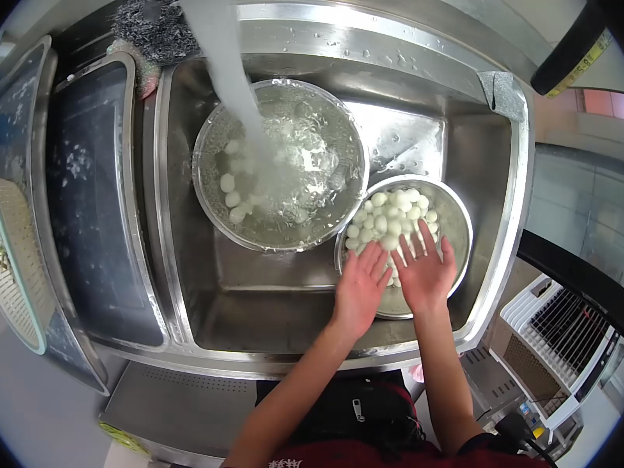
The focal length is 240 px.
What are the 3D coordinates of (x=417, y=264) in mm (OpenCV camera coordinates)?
(164, 47, 346)

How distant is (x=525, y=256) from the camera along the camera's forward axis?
0.344 m

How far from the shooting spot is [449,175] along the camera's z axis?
445mm

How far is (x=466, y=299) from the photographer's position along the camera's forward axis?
40.2 centimetres

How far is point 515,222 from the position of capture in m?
0.312

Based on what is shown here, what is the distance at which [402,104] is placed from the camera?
0.407 meters

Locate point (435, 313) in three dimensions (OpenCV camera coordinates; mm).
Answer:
(173, 110, 287)

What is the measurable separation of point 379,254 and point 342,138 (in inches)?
7.36

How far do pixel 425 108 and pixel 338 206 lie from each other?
299 millimetres

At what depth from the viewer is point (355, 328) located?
28.7cm

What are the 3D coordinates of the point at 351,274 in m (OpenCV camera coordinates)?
(0.050, 0.051, 0.301)

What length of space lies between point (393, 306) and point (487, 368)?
1597mm

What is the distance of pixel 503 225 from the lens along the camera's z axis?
31.8 cm

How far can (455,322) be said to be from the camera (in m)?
0.399

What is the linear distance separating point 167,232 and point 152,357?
258 mm

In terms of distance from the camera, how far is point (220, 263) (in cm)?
47.7

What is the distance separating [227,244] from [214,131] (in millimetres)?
216
